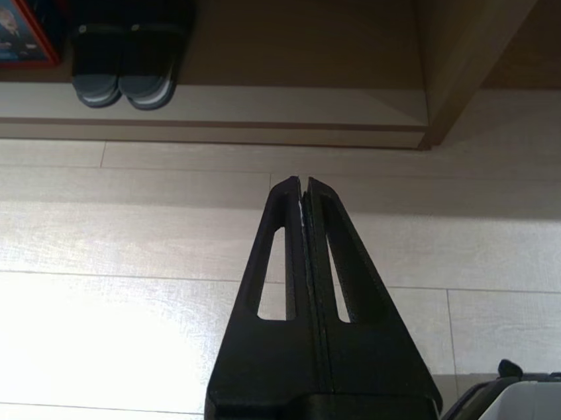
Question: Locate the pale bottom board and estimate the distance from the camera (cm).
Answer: <269, 102>, 73 cm

